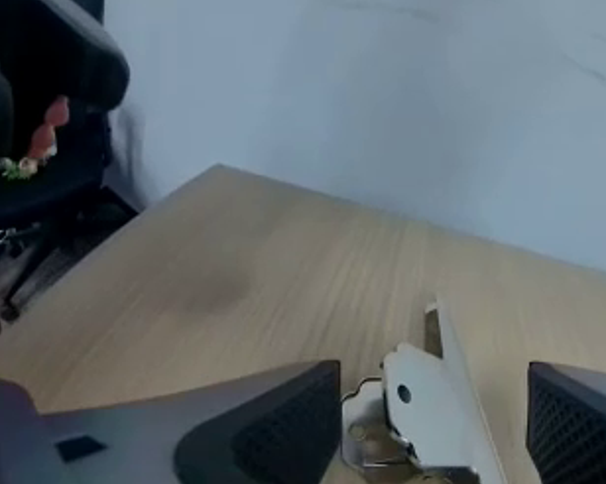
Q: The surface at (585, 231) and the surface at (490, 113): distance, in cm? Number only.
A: 26.9
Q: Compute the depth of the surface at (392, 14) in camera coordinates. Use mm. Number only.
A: 399
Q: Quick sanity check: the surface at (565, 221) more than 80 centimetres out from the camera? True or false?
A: false
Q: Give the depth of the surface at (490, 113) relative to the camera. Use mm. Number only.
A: 372
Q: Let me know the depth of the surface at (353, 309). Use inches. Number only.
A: 8.2
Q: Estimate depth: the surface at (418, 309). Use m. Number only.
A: 0.206
